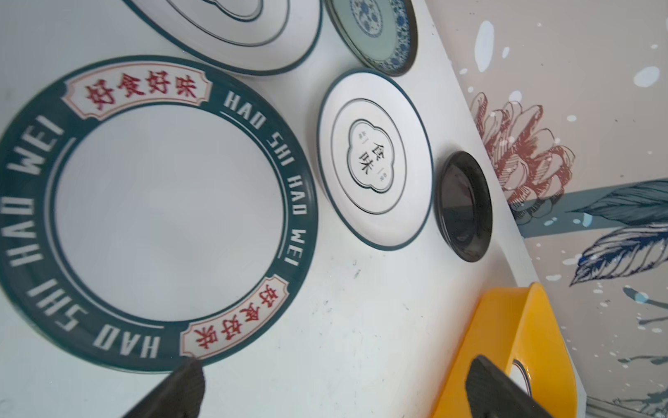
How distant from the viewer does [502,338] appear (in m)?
0.335

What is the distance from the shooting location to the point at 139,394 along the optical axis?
16.2cm

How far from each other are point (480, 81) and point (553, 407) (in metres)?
0.514

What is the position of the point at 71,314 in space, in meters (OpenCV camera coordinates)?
(-0.132, 0.050, 0.139)

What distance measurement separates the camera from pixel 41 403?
137mm

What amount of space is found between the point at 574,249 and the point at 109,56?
28.88 inches

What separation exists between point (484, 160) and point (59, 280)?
1.809 ft

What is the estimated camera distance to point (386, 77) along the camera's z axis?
1.044 ft

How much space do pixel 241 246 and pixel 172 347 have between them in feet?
0.238

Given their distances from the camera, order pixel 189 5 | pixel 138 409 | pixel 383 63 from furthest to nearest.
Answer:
pixel 383 63
pixel 189 5
pixel 138 409

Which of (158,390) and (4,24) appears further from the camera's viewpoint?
(4,24)

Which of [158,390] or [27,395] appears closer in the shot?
[158,390]

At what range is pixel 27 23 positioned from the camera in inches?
5.85

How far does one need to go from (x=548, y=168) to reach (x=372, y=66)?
15.06 inches

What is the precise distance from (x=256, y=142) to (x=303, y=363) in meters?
0.174

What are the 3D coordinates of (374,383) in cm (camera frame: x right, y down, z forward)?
(4.0, 16.4, 27.7)

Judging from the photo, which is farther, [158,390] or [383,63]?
[383,63]

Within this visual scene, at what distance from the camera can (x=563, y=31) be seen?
0.372 meters

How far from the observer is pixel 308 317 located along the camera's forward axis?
240 mm

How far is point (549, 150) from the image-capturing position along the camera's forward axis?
1.533ft

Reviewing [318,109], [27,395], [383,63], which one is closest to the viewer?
[27,395]

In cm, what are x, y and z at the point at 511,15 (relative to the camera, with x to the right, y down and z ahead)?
(24.8, -25.4, 39.1)

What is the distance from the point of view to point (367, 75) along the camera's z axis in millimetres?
301
